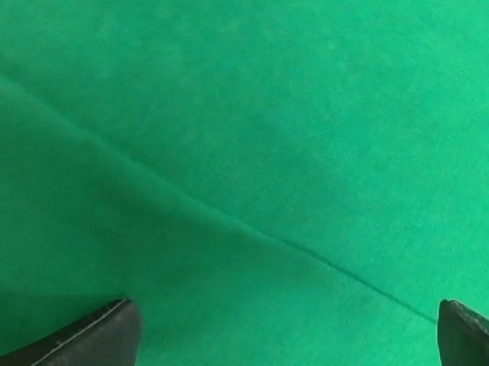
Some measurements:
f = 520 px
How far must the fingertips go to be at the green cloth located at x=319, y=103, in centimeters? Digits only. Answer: 6.8
